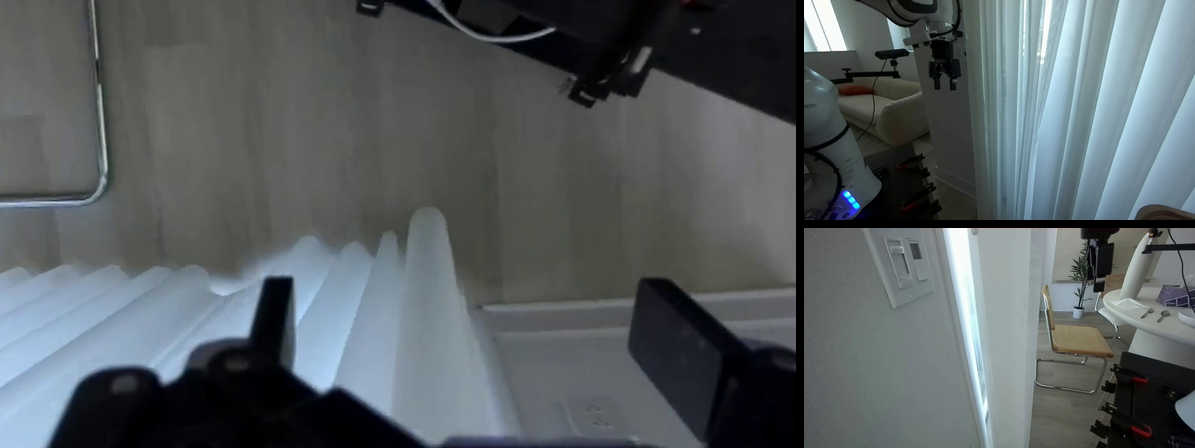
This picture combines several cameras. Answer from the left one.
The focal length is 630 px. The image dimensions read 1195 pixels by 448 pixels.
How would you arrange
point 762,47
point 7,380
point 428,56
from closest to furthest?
point 762,47
point 7,380
point 428,56

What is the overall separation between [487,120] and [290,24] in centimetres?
41.2

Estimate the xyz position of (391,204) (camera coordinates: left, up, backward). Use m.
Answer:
(0.014, 0.038, -1.222)

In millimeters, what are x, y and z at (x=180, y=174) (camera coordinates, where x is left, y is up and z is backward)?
(435, 98, -1228)

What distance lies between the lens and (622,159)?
1.196 m

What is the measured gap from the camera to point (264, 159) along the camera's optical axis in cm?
121.8

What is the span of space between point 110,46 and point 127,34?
0.042m

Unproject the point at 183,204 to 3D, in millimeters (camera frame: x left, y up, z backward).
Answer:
(433, 38, -1235)

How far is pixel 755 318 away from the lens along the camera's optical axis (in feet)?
3.652

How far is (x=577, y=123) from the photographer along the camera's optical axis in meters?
1.189

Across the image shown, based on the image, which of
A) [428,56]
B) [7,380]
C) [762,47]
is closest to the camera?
[762,47]

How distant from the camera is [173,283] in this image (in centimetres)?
110.3

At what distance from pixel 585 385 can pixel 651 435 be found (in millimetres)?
139

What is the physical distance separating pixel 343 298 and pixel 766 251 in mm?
801

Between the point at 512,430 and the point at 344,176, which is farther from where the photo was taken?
the point at 344,176

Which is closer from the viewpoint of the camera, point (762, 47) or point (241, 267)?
point (762, 47)

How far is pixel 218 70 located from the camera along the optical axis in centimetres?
119.7

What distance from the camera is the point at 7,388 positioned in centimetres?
65.9

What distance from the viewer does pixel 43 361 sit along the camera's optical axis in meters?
0.736

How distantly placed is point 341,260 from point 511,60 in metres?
0.479

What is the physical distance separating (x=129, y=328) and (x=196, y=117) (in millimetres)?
496

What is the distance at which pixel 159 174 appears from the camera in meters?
1.229

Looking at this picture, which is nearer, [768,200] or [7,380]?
[7,380]
